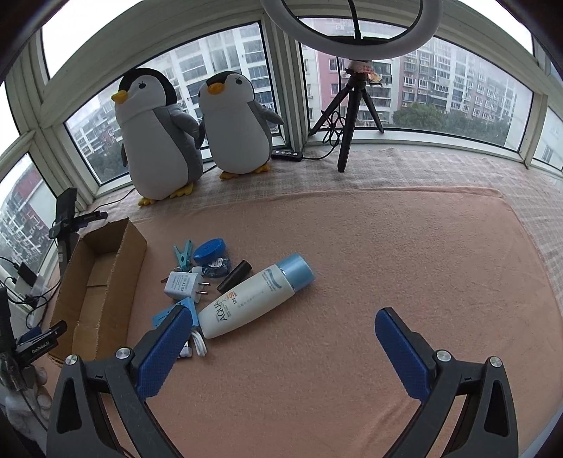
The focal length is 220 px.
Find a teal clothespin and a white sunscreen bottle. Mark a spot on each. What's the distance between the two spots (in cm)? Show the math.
Teal clothespin: pixel (184, 258), depth ~ 29.0 cm
White sunscreen bottle: pixel (260, 293), depth ~ 22.7 cm
Difference across the image ~ 12.2 cm
Depth difference = 29.0 - 22.7 = 6.3 cm
Total distance = sqrt(difference across the image**2 + depth difference**2) = sqrt(12.2**2 + 6.3**2) = 13.7 cm
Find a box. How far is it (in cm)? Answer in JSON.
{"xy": [110, 247], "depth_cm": 32.9}
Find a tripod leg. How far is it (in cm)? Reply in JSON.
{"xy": [354, 96], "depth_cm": 31.0}
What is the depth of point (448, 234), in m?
0.263
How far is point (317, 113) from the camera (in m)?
0.421
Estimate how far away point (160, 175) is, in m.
0.375
